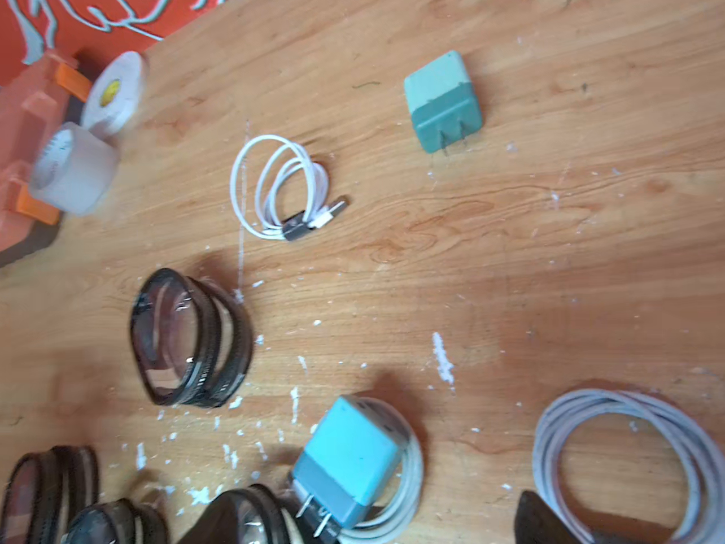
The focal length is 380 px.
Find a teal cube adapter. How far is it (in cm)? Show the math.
Location: (441, 100)
Edges: (426, 65), (457, 141)
Size in pixels = √((457 − 426)² + (141 − 65)²) = 82 px
Physical size ≈ 5.1 cm
Distance = focal length × physical size / size in pixels = 380 × 5.1 / 82 = 23.6 cm
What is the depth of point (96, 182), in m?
0.448
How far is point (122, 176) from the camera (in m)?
0.453
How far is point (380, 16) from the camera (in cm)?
32.1
